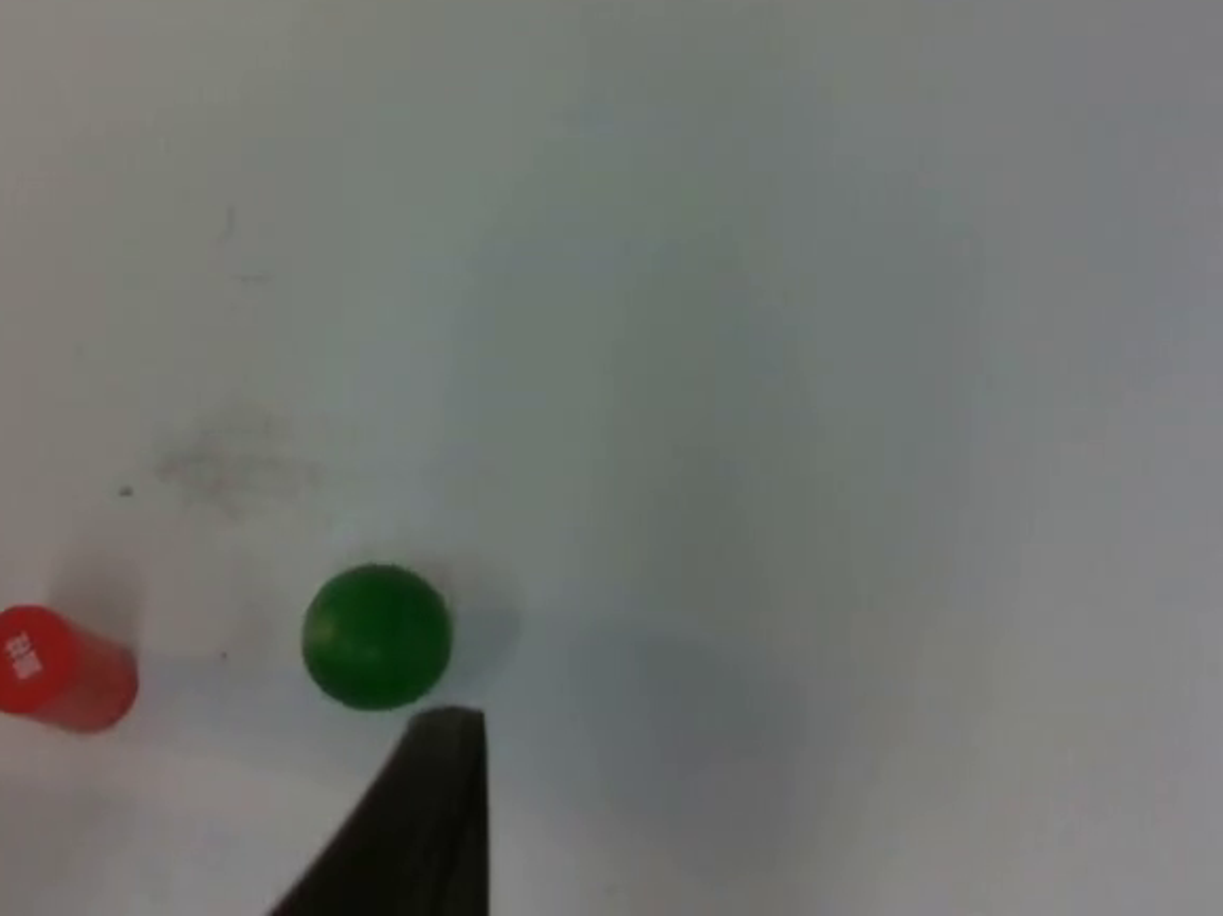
Question: Can you estimate how wide the green ball actually is?
Answer: 0.043 m

